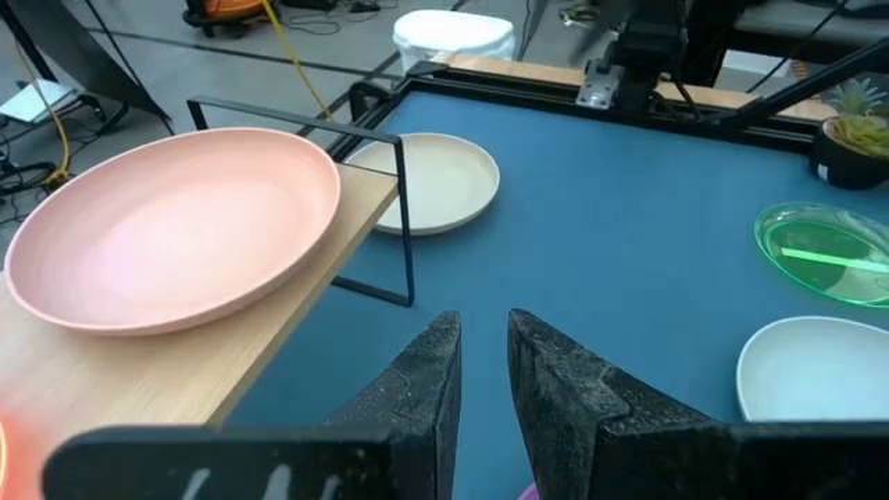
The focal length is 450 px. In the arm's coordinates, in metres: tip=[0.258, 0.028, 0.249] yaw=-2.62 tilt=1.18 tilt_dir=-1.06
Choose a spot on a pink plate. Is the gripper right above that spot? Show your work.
Pink plate: pixel (181, 229)
Going straight down, the gripper lands: below the image
Offset right in the image ≈ -0.199 m
Offset up in the image ≈ 0.178 m
Image right, in the arm's axes = (cos(yaw), sin(yaw)) = (cos(-2.62), sin(-2.62)) = (-0.867, -0.498)
Image up, in the arm's axes = (-sin(yaw), cos(yaw)) = (0.498, -0.867)
Move = offset right × image right + offset up × image up = -0.199 × (-0.867, -0.498) + 0.178 × (0.498, -0.867) = (0.261, -0.055) m
New position = tip + move = (0.258, 0.028) + (0.261, -0.055) = (0.519, -0.027) m
Distance to move = √(0.261² + (-0.055)²) = 0.267 m
Lined up (within 0.02 m)? 0.267 ≥ 0.02, so no
